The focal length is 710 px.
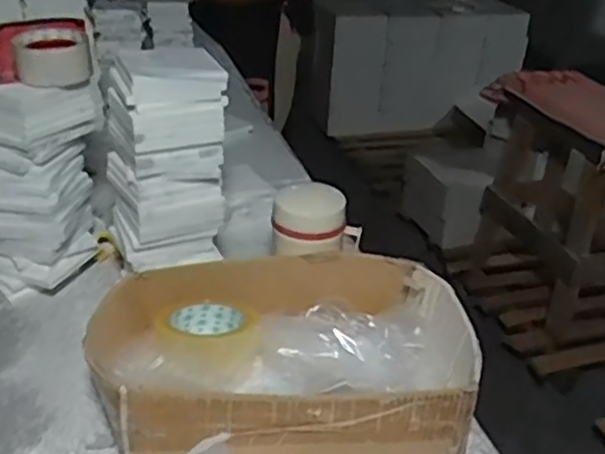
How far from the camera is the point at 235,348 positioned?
28.83 inches

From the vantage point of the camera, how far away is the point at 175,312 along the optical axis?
780mm

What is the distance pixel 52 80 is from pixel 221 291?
0.308 metres

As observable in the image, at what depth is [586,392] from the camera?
1803 millimetres

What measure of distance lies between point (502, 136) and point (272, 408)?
1936 millimetres

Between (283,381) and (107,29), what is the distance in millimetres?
1105

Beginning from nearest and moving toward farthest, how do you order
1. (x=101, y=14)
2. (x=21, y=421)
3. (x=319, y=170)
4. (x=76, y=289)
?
1. (x=21, y=421)
2. (x=76, y=289)
3. (x=101, y=14)
4. (x=319, y=170)

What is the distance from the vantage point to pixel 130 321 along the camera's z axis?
0.766 m

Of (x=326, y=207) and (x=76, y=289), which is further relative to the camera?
(x=76, y=289)

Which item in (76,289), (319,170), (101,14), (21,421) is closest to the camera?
(21,421)

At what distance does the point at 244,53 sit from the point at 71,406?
53.89 inches

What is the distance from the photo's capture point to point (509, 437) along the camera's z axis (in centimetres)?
188.9

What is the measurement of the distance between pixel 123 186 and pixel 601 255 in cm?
165.3

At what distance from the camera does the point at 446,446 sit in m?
0.670

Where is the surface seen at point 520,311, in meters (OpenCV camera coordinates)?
(0.638, 0.247, 2.030)

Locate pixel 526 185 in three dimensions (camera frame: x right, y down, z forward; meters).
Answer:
(0.717, -0.131, 2.217)

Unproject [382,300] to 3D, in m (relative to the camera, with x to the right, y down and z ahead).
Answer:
(0.095, 0.087, 0.834)

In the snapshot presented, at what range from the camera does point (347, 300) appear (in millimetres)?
846

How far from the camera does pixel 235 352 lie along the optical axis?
2.392ft

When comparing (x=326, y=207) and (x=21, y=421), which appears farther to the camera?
(x=326, y=207)

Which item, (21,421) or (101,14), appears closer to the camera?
(21,421)

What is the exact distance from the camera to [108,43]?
5.182ft

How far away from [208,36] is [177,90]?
1218 mm
